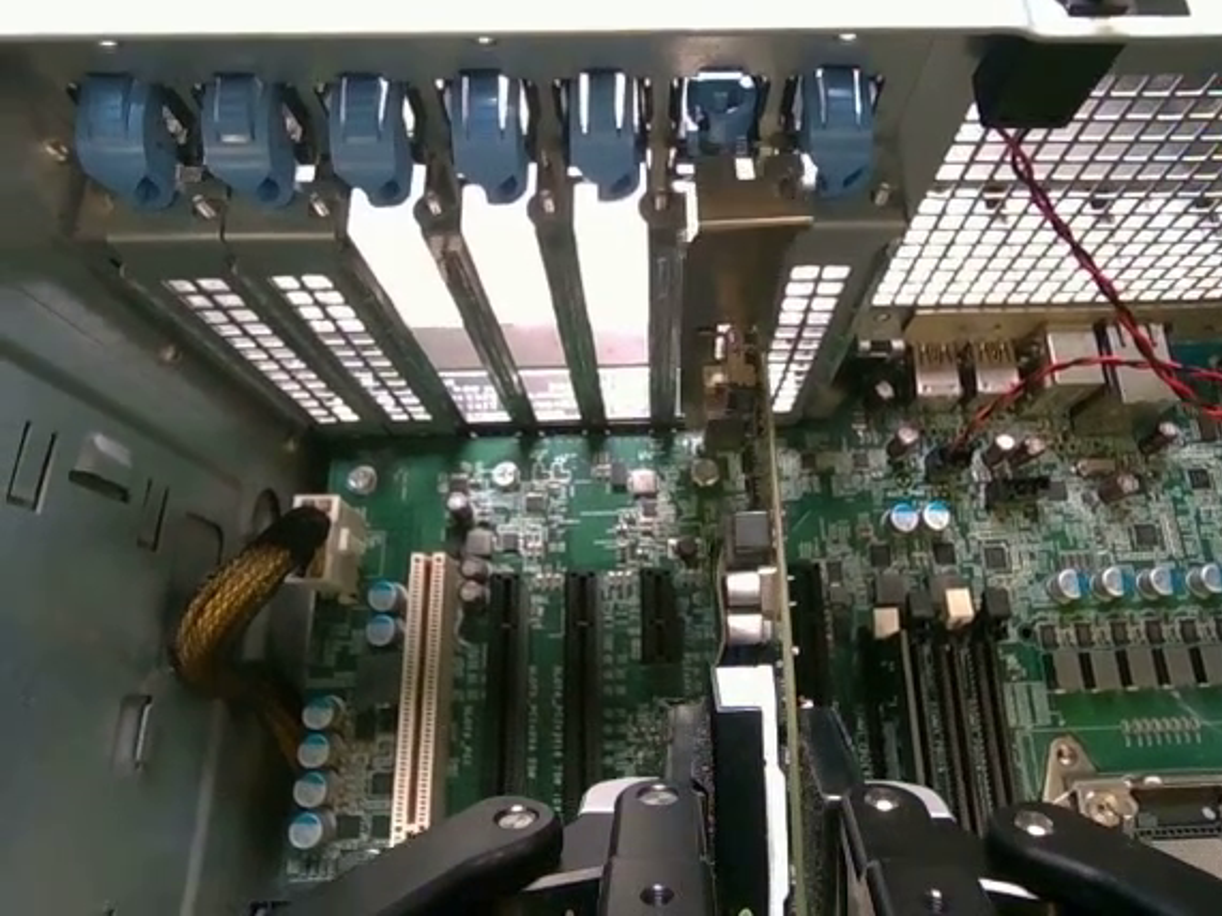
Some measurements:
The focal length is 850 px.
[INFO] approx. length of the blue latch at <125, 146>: 20 millimetres
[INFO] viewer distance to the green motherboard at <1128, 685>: 227 millimetres
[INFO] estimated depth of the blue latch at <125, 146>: 137 millimetres
